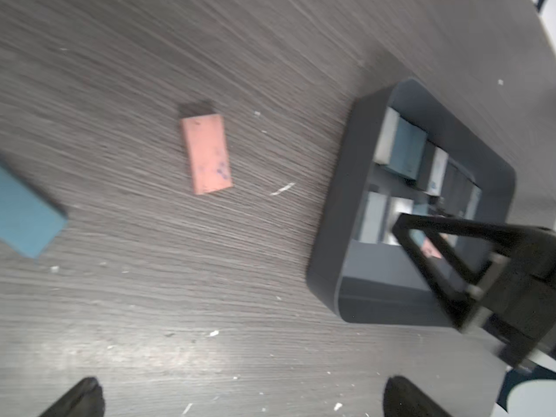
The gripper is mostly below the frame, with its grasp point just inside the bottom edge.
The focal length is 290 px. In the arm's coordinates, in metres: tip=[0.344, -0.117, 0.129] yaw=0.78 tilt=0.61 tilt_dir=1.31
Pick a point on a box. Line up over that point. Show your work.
Box: at (342, 195)
Spot straight below the gripper: (147, 285)
Offset right in the picture ~ 0.152 m
Offset up in the picture ~ 0.050 m
Picture right, in the arm's axes = (cos(yaw), sin(yaw)) = (cos(0.78), sin(0.78)) = (0.711, 0.703)
Picture up, in the arm's axes = (-sin(yaw), cos(yaw)) = (-0.703, 0.711)
Move = offset right * picture right + offset up * picture up = 0.152 * (0.711, 0.703) + 0.050 * (-0.703, 0.711) = (0.073, 0.142) m
Goal = tip + move = (0.344, -0.117) + (0.073, 0.142) = (0.417, 0.025) m
Length of the move = sqrt(0.073**2 + 0.142**2) = 0.160 m
Lined up before moving (within 0.02 m)? 0.160 >= 0.02, so no
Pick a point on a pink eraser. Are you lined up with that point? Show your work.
Pink eraser: at (205, 154)
Spot straight below the gripper: (147, 285)
Offset right in the picture ~ 0.038 m
Offset up in the picture ~ 0.078 m
Picture right, in the arm's axes = (cos(yaw), sin(yaw)) = (cos(0.78), sin(0.78)) = (0.711, 0.703)
Picture up, in the arm's axes = (-sin(yaw), cos(yaw)) = (-0.703, 0.711)
Move = offset right * picture right + offset up * picture up = 0.038 * (0.711, 0.703) + 0.078 * (-0.703, 0.711) = (-0.028, 0.082) m
Goal = tip + move = (0.344, -0.117) + (-0.028, 0.082) = (0.316, -0.035) m
Length of the move = sqrt((-0.028)**2 + 0.082**2) = 0.087 m
Lined up (within 0.02 m)? 0.087 >= 0.02, so no
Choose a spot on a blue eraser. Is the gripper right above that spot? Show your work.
Blue eraser: at (3, 204)
Spot straight below the gripper: (147, 285)
Offset right in the picture ~ -0.067 m
Offset up in the picture ~ 0.053 m
Picture right, in the arm's axes = (cos(yaw), sin(yaw)) = (cos(0.78), sin(0.78)) = (0.711, 0.703)
Picture up, in the arm's axes = (-sin(yaw), cos(yaw)) = (-0.703, 0.711)
Move = offset right * picture right + offset up * picture up = -0.067 * (0.711, 0.703) + 0.053 * (-0.703, 0.711) = (-0.085, -0.009) m
Goal = tip + move = (0.344, -0.117) + (-0.085, -0.009) = (0.259, -0.126) m
Length of the move = sqrt((-0.085)**2 + (-0.009)**2) = 0.085 m
Lined up (within 0.02 m)? 0.085 >= 0.02, so no
